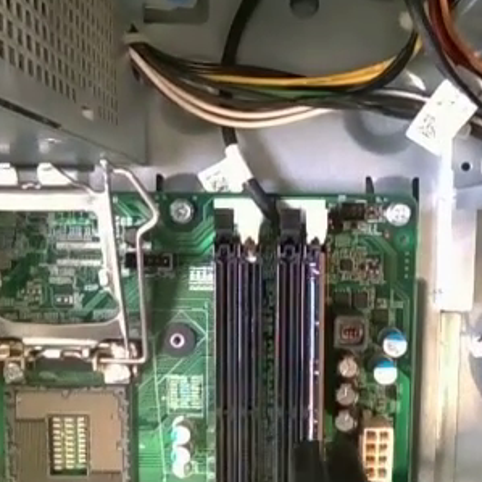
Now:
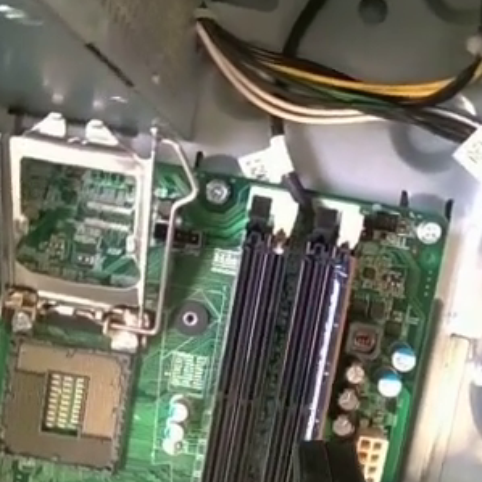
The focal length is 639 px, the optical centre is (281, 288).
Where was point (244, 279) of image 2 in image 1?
[222, 293]
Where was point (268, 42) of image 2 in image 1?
[206, 54]
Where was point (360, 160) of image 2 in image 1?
[318, 154]
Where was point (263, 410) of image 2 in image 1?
[265, 418]
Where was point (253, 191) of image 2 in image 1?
[216, 204]
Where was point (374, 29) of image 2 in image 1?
[309, 22]
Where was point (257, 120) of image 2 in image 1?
[208, 133]
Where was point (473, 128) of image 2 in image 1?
[422, 103]
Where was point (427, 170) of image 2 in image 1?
[388, 151]
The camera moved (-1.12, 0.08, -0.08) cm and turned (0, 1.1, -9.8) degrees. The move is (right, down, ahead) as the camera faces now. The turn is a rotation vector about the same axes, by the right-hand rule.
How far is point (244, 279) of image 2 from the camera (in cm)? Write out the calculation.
Same point in image 1: (222, 293)
Lens distortion: small
With the camera's turn undone = (222, 293) rotated by (0, -1.1, 9.8) degrees = (210, 282)
Disparity in x = 210 − 244 = -34 px
Pixels from centre = 210 − 281 = -71 px
Depth = (focal length × move right − pixels from centre × move ahead) ÷ disparity = (639 × (-1.12) − (-71) × (-0.08)) ÷ (-34) = (-715.68 − 5.68) ÷ (-34) = -721.36 ÷ (-34) = 21.2 cm
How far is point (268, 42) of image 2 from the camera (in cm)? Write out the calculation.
Same point in image 1: (206, 54)
Lens distortion: small
With the camera's turn undone = (206, 54) rotated by (0, -1.1, 9.8) degrees = (235, 43)
Disparity in x = 235 − 268 = -33 px
Pixels from centre = 235 − 281 = -46 px
Depth = (focal length × move right − pixels from centre × move ahead) ÷ disparity = (639 × (-1.12) − (-46) × (-0.08)) ÷ (-33) = (-715.68 − 3.68) ÷ (-33) = -719.36 ÷ (-33) = 21.8 cm
